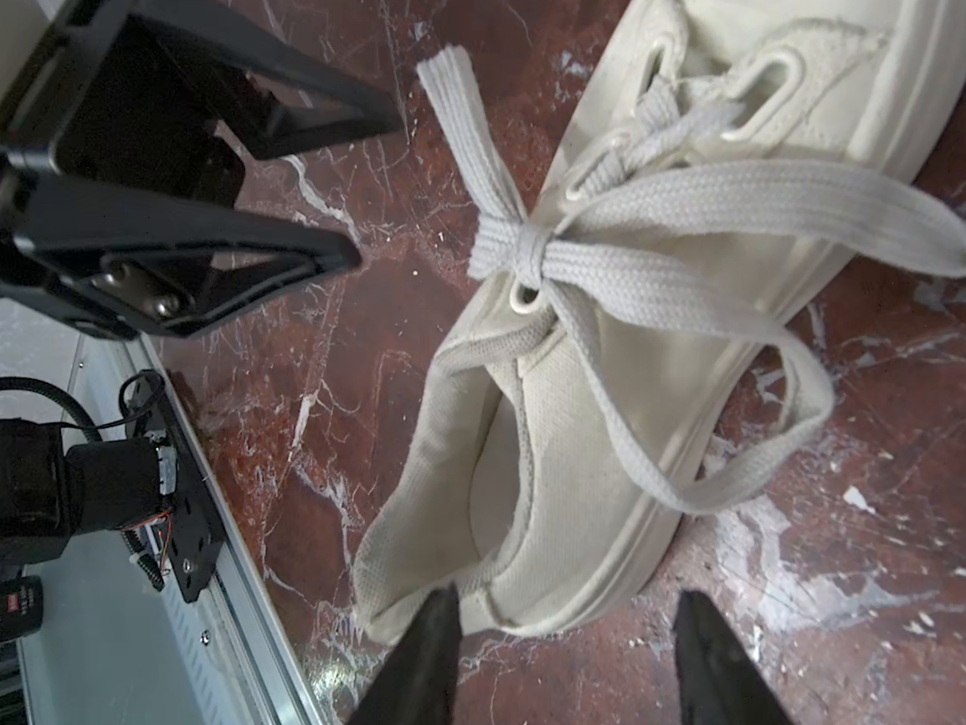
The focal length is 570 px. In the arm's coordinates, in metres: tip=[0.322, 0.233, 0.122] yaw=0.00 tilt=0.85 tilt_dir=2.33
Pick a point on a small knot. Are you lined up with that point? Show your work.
Small knot: pixel (532, 237)
Going straight down, the gripper lands at: (732, 511)
Offset right in the picture ≈ -0.032 m
Offset up in the picture ≈ 0.069 m
Picture right, in the arm's axes = (cos(yaw), sin(yaw)) = (cos(0.00), sin(0.00)) = (1.000, 0.000)
Picture up, in the arm's axes = (-sin(yaw), cos(yaw)) = (0.000, 1.000)
Move = offset right × picture right + offset up × picture up = -0.032 × (1.000, 0.000) + 0.069 × (0.000, 1.000) = (-0.032, 0.069) m
Goal = tip + move = (0.322, 0.233) + (-0.032, 0.069) = (0.290, 0.302) m
Length of the move = √((-0.032)² + 0.069²) = 0.076 m
Lined up (within 0.02 m)? 0.076 ≥ 0.02, so no
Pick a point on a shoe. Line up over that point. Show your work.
Shoe: pixel (761, 111)
Going straight down, the gripper lands at: (732, 511)
Offset right in the picture ≈ 0.019 m
Offset up in the picture ≈ 0.096 m
Picture right, in the arm's axes = (cos(yaw), sin(yaw)) = (cos(0.00), sin(0.00)) = (1.000, 0.000)
Picture up, in the arm's axes = (-sin(yaw), cos(yaw)) = (0.000, 1.000)
Move = offset right × picture right + offset up × picture up = 0.019 × (1.000, 0.000) + 0.096 × (0.000, 1.000) = (0.019, 0.096) m
Goal = tip + move = (0.322, 0.233) + (0.019, 0.096) = (0.341, 0.329) m
Length of the move = √(0.019² + 0.096²) = 0.098 m
Lined up already (within 0.02 m)? 0.098 ≥ 0.02, so no
